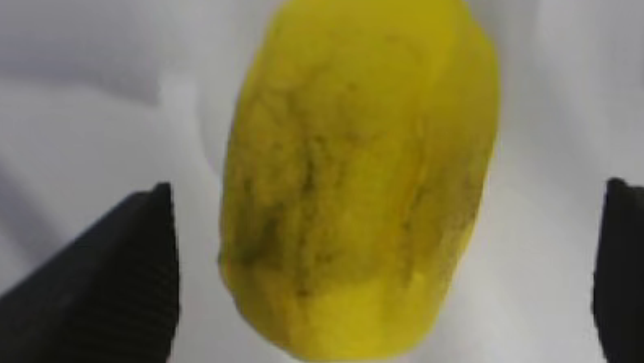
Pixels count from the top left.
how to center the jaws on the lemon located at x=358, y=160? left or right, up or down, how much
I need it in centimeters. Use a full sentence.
In the plane at right angles to the fingers, the tool must move to align with the lemon located at x=358, y=160 by 0.3 cm left and 1.5 cm up.
